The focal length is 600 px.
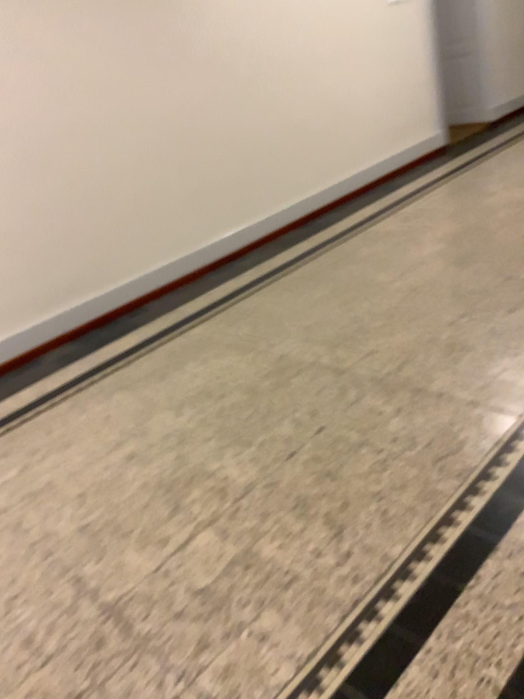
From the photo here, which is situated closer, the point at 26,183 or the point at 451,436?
the point at 451,436

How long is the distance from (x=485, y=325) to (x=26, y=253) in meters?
2.68

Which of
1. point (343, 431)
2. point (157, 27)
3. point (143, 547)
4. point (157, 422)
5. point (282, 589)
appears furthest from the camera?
point (157, 27)

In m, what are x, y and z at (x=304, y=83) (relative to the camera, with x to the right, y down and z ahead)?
(0.35, -2.18, 4.85)

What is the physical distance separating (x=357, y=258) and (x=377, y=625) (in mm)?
2860

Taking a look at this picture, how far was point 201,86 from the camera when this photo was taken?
4333mm

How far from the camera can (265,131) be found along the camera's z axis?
4765 mm

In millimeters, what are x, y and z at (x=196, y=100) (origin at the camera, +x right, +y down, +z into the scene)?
(-480, -1818, 4327)

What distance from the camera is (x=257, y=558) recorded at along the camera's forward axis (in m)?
1.83

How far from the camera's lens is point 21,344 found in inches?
147

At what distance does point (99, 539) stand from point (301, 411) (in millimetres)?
939

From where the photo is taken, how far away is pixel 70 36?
3.59 m

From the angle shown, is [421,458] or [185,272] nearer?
[421,458]

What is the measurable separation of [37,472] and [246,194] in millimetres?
2964

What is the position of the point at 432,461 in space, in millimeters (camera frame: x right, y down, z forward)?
(584, 384, 2048)

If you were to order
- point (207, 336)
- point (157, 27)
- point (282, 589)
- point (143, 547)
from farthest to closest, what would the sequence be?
point (157, 27) > point (207, 336) > point (143, 547) > point (282, 589)

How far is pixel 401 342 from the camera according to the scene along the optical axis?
2844 mm

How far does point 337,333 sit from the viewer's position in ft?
10.1

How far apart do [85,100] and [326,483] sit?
9.69 feet

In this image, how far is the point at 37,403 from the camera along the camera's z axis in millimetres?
3177

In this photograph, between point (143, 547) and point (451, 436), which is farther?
point (451, 436)

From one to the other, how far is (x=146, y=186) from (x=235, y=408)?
85.8 inches

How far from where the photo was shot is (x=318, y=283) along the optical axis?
379 cm
